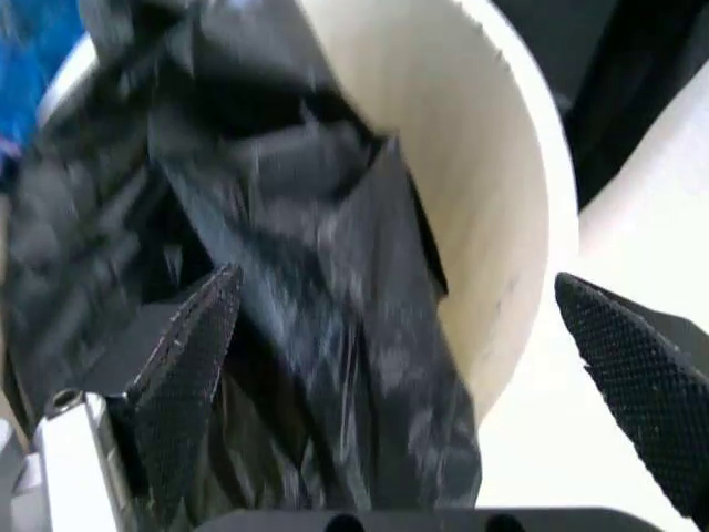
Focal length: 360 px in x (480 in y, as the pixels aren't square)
<question>For this image, is the camera closer to pixel [620, 268] or not, when compared with pixel [633, 94]?</question>
<answer>no</answer>
<question>Find the depth of pixel [685, 192]. Answer in centimetres. Digits only.</question>
<answer>29</answer>
<question>What is the Euclidean distance between pixel [633, 94] and pixel [685, 192] (centimetres)? Digits only.</question>
<answer>9</answer>
<question>Guess how far pixel [690, 154] is from the lens. Answer in centimetres. Digits only.</question>
<answer>28</answer>
